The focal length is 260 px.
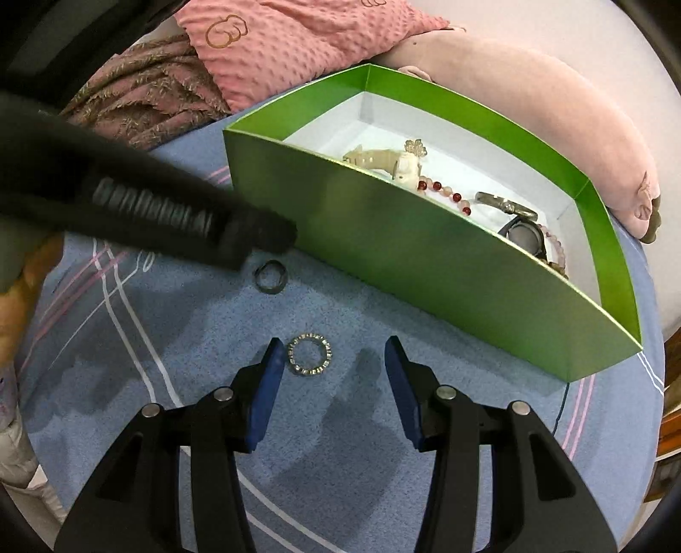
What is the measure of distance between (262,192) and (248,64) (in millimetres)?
225

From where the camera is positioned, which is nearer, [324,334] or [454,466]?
[454,466]

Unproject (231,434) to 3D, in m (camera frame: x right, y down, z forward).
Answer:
(-0.030, 0.045, 0.061)

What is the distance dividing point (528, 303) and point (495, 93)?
16.17 inches

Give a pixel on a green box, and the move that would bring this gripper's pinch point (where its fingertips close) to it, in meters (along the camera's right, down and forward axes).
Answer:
(426, 255), offset (0.040, -0.046, -0.016)

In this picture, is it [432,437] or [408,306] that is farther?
[408,306]

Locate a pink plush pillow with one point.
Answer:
(532, 106)

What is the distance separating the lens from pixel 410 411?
0.246ft

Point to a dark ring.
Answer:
(270, 277)

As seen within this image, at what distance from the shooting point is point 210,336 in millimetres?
127

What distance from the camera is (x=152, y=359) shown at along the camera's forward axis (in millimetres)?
114

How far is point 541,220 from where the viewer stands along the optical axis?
21.0cm

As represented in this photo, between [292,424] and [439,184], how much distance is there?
0.211 m

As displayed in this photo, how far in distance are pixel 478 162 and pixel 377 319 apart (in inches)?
7.87

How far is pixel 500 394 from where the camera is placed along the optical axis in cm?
12.4

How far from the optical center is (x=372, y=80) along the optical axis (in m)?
0.212

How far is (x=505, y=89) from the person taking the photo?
0.911 feet

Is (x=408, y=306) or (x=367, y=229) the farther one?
(x=408, y=306)

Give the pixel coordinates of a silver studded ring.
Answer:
(310, 355)

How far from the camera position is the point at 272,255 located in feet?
0.514

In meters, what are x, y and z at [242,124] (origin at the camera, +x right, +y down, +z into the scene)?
(-0.051, -0.083, 0.118)
